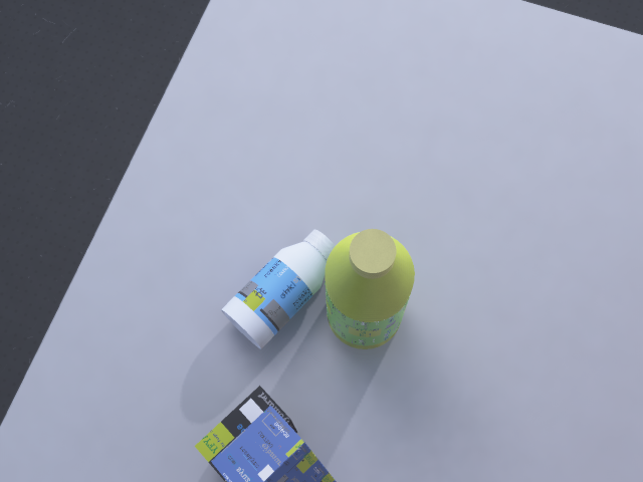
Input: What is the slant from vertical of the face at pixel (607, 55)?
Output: 90°.
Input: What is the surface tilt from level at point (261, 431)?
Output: 17°.
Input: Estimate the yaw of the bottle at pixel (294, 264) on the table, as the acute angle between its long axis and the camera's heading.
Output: 46°.
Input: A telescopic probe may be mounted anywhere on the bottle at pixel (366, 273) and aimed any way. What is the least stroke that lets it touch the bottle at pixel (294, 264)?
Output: 0.8 cm.
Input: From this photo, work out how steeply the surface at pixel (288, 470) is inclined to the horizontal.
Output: 73°.
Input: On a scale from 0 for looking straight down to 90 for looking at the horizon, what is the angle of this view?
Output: 19°.
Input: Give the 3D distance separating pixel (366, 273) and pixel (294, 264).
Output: 13.3 cm.
